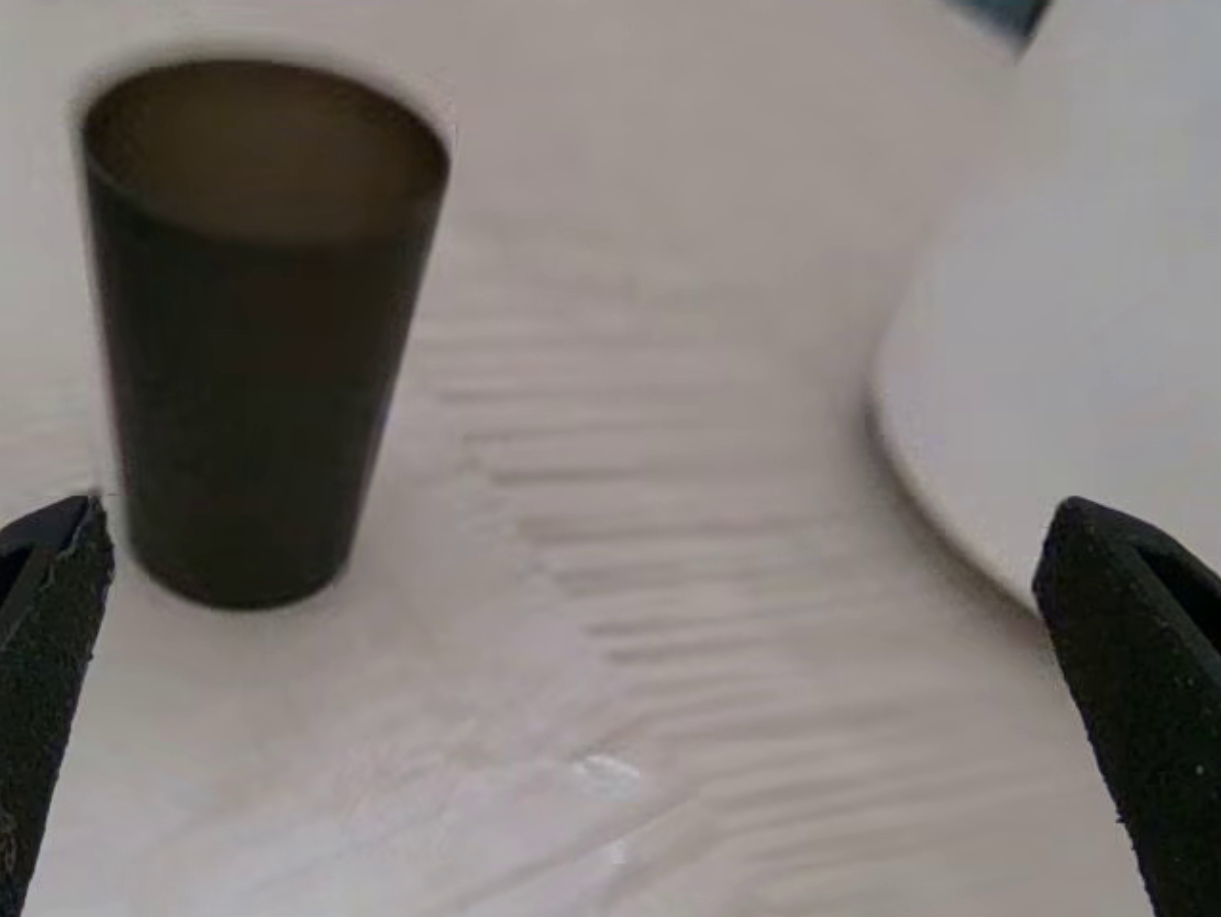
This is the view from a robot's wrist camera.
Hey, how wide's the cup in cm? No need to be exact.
6 cm
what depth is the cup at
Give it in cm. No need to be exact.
25 cm
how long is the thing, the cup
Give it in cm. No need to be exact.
13 cm
